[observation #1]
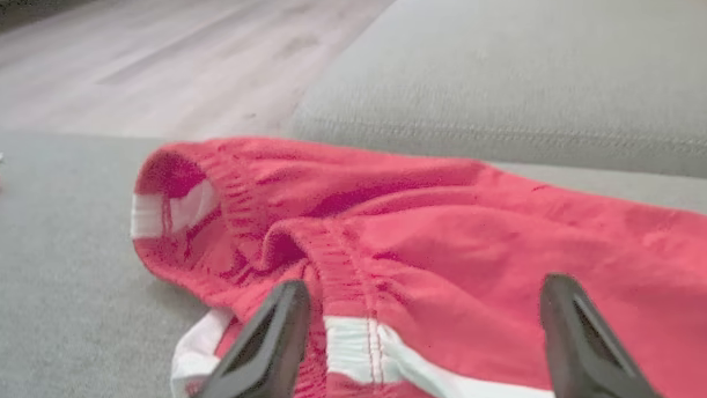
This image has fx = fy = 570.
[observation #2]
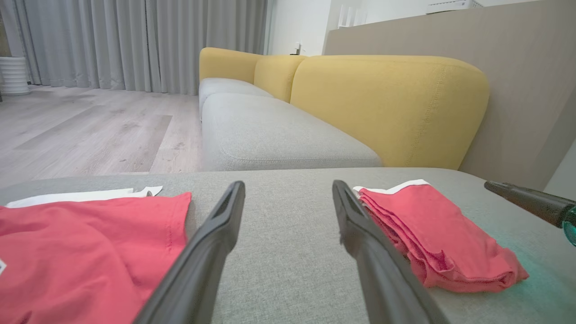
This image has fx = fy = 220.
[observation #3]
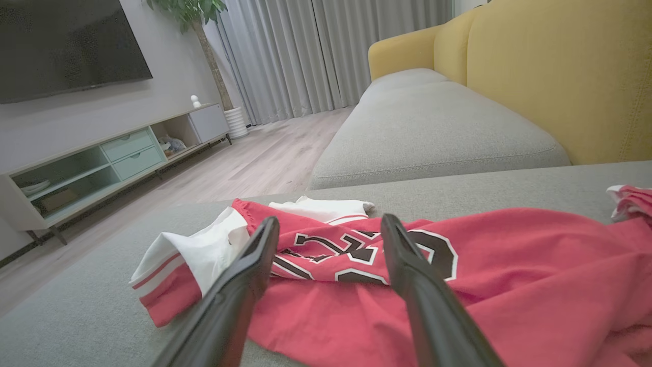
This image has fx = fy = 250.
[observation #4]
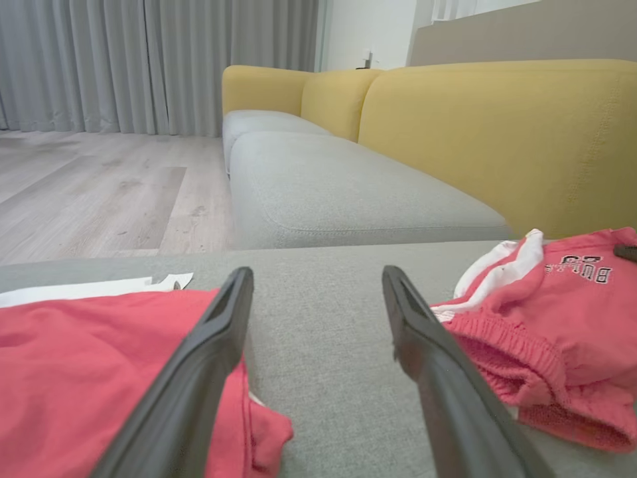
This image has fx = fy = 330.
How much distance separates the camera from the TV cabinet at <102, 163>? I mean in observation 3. Relative to the camera, the TV cabinet at <102, 163> sits at a depth of 1742 mm.
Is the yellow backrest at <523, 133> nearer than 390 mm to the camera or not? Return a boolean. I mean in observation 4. False
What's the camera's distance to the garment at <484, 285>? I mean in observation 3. Seen from the camera, the garment at <484, 285> lies at a depth of 171 mm.
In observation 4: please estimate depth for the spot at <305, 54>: Relative to the camera, the spot at <305, 54> sits at a depth of 3279 mm.
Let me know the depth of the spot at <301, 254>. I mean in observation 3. The distance from the camera to the spot at <301, 254> is 234 mm.
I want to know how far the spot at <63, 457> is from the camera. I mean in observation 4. In camera coordinates, the spot at <63, 457> has a depth of 122 mm.
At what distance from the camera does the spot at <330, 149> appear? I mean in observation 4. In camera coordinates, the spot at <330, 149> has a depth of 1104 mm.
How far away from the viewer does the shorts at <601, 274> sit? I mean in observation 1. The distance between the camera and the shorts at <601, 274> comes out to 203 mm.
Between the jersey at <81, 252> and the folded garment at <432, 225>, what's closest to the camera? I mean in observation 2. When the jersey at <81, 252> and the folded garment at <432, 225> are compared by distance to the camera, the closer is the jersey.
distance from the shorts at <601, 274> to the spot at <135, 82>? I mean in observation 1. A string stretched from the shorts at <601, 274> to the spot at <135, 82> would measure 1761 mm.
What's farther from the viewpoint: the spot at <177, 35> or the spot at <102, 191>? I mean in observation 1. Between the spot at <177, 35> and the spot at <102, 191>, the one lying at greater depth is the spot at <177, 35>.
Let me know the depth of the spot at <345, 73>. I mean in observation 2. Measured from the camera, the spot at <345, 73> is 1018 mm away.
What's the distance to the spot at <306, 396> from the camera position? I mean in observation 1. The spot at <306, 396> has a depth from the camera of 182 mm.
